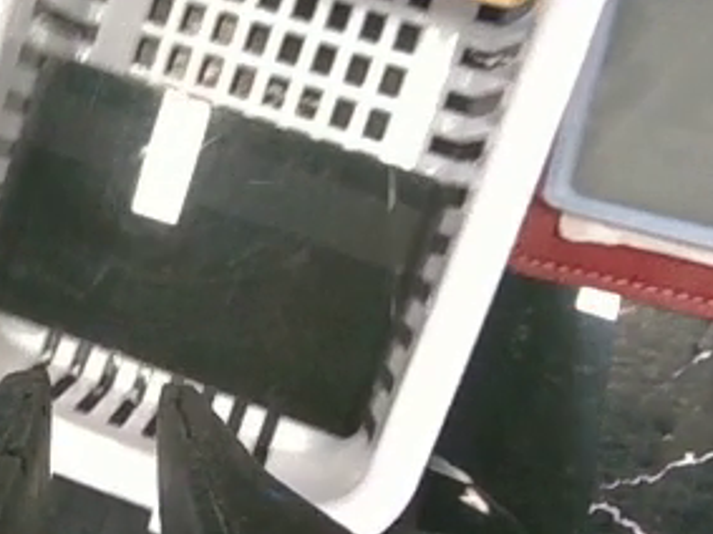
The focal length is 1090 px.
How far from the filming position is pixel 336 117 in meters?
0.24

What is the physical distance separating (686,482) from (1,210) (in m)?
0.15

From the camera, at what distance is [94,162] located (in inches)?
8.85

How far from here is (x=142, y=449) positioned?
0.20m

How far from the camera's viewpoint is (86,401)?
0.22 m

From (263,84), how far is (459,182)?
1.81 inches

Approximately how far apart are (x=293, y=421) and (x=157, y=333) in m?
0.03

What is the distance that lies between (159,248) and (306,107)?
4.6cm

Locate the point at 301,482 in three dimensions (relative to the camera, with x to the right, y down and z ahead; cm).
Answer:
(-1.2, 4.3, 22.0)

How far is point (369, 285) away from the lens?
22.5cm

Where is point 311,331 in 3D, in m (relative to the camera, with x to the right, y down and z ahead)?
(-0.010, 0.013, 0.224)

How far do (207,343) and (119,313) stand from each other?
19mm

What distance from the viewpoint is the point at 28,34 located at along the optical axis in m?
0.21

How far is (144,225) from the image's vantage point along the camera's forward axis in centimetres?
22.3

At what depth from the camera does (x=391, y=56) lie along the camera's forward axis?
0.779ft

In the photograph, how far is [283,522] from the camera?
0.09m

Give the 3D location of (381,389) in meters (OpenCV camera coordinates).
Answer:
(0.004, 0.024, 0.224)

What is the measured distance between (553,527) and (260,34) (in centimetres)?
12.3
